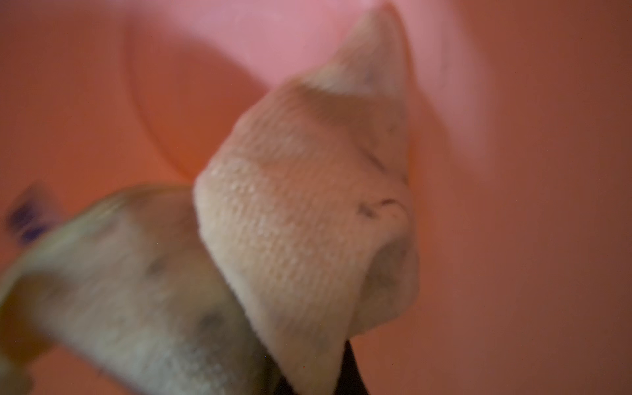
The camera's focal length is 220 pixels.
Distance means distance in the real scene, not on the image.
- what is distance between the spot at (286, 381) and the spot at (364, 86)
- 4 in.
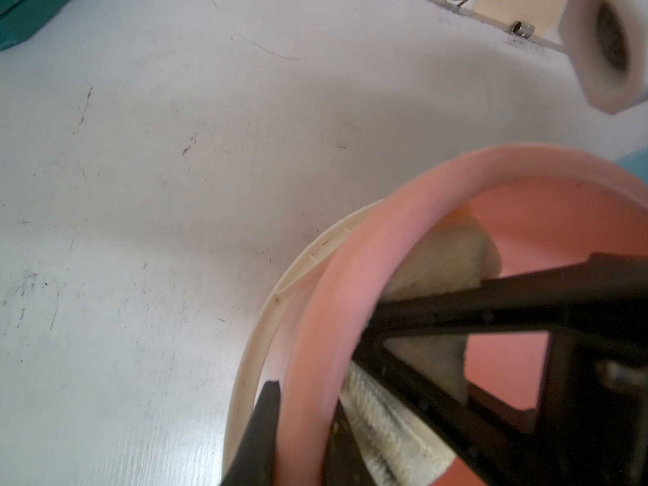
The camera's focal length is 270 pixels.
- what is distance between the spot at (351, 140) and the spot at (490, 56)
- 10 in.
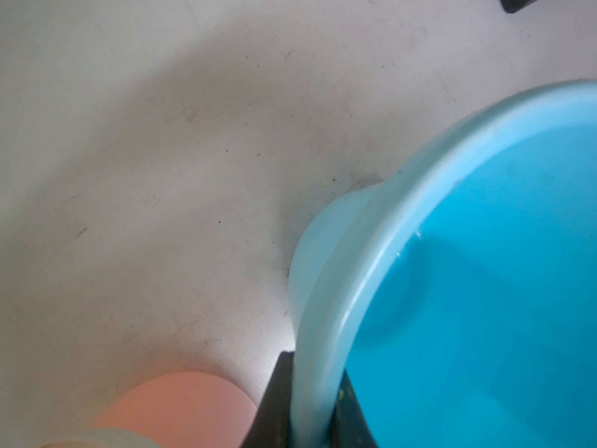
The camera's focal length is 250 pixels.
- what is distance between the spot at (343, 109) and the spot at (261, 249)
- 6 in.
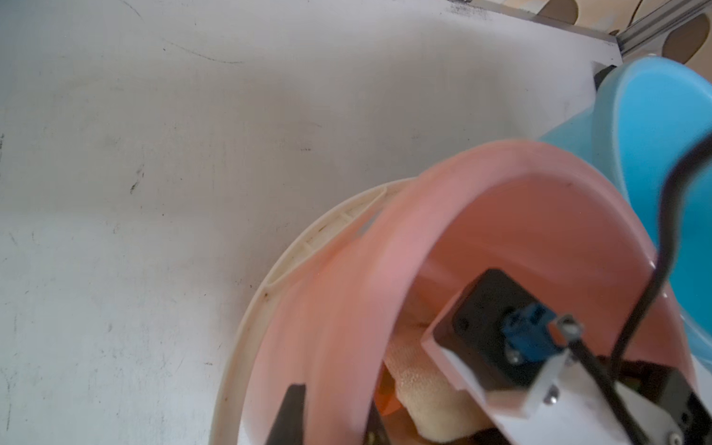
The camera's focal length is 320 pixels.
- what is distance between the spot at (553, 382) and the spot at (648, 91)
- 12 in.
